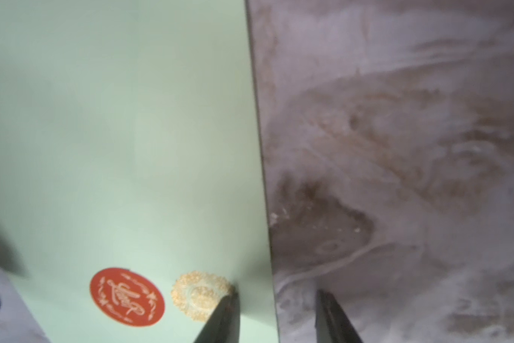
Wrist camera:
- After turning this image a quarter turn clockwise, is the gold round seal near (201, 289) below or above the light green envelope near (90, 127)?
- Below
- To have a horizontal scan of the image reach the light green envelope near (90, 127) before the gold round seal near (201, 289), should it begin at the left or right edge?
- Left
